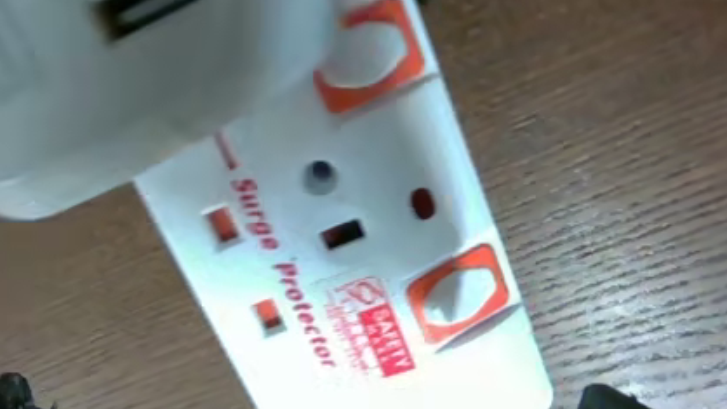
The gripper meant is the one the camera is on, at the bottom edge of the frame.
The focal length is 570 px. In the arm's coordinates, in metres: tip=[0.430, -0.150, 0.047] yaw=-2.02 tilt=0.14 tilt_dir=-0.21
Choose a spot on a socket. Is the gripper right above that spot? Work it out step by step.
Socket: pixel (348, 239)
Going straight down, the gripper lands at: (312, 324)
Gap right in the picture ≈ 0.007 m
Gap up in the picture ≈ 0.019 m
Picture right, in the arm's axes = (cos(yaw), sin(yaw)) = (cos(-2.02), sin(-2.02)) = (-0.434, -0.901)
Picture up, in the arm's axes = (-sin(yaw), cos(yaw)) = (0.901, -0.434)
Move = gap right * picture right + gap up * picture up = 0.007 * (-0.434, -0.901) + 0.019 * (0.901, -0.434) = (0.014, -0.015) m
Goal = tip + move = (0.430, -0.150) + (0.014, -0.015) = (0.444, -0.165) m
Distance to move = sqrt(0.014^2 + (-0.015)^2) = 0.021 m
Lined up (within 0.02 m)? 0.021 >= 0.02, so no
